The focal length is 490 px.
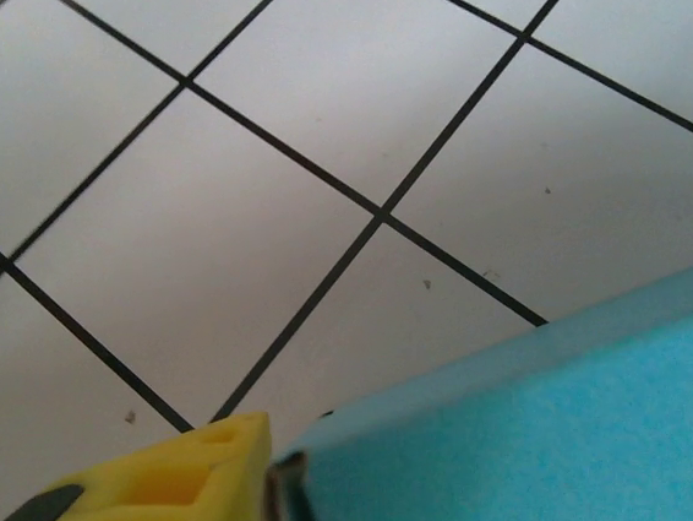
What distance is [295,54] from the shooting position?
0.660 ft

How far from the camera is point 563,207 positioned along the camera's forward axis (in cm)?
17.9

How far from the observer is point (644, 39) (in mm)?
201

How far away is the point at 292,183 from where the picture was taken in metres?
0.18

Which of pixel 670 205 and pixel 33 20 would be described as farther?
pixel 33 20

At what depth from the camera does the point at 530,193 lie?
181 mm

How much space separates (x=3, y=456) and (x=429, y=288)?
15.3 centimetres

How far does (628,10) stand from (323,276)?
171mm

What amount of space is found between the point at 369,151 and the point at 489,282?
0.07 m

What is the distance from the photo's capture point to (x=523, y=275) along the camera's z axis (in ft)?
0.56

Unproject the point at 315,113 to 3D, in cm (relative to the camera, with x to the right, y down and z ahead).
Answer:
(-1.3, -5.9, 19.2)

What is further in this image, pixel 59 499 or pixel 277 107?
pixel 277 107

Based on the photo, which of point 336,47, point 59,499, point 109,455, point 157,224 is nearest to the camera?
point 59,499

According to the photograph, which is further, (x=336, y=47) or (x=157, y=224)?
(x=336, y=47)

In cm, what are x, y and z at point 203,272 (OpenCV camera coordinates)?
(-5.1, 0.4, 17.3)

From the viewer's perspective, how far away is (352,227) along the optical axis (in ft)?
0.58

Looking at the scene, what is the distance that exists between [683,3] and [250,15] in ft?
0.60

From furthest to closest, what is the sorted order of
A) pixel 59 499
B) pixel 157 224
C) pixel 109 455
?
pixel 157 224, pixel 109 455, pixel 59 499

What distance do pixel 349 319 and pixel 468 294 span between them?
42mm

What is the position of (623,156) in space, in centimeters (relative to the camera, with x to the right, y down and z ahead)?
(10.4, -3.9, 18.5)

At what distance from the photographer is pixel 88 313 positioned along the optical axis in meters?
0.17

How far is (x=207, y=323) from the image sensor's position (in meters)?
0.17

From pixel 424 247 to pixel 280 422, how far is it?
0.255ft
